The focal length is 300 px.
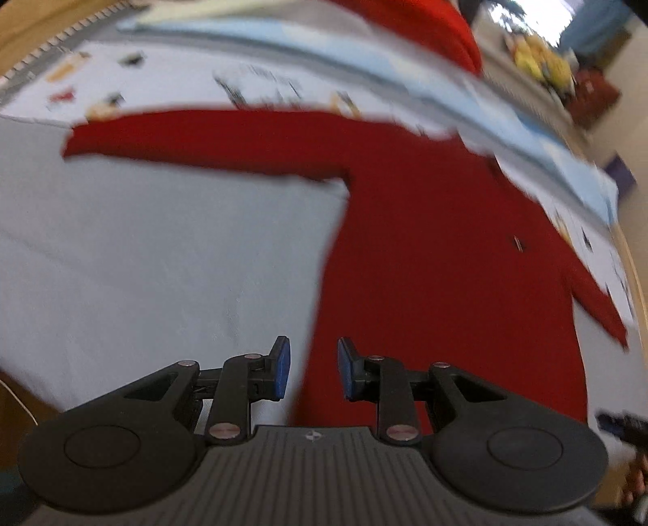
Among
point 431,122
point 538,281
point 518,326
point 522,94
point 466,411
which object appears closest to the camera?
point 466,411

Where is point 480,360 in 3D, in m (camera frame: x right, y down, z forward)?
(0.197, 0.109, 0.313)

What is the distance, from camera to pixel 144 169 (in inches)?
12.21

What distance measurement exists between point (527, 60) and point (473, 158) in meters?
1.071

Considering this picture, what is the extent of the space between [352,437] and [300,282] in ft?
0.798

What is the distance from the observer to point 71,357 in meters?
0.201

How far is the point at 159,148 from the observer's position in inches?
12.99

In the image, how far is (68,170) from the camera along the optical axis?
0.913ft

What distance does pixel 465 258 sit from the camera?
1.215 ft

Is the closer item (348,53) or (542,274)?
(542,274)

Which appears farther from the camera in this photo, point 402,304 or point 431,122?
point 431,122

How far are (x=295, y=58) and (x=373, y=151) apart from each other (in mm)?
333

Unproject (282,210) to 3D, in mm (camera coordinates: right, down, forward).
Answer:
(-38, -67, 335)

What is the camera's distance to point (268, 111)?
414mm

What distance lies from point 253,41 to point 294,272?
22.63 inches

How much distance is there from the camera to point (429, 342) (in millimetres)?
305

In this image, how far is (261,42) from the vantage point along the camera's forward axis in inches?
20.81

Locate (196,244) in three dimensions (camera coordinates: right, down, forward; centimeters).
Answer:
(-12.0, -2.6, 28.8)

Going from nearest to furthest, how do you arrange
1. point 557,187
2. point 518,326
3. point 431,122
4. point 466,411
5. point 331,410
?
point 466,411 < point 331,410 < point 518,326 < point 431,122 < point 557,187

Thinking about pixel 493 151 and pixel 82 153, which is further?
pixel 493 151

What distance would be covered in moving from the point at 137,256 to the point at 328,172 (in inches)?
9.93

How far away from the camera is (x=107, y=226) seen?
26.6 centimetres

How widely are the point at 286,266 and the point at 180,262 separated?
10.7 centimetres
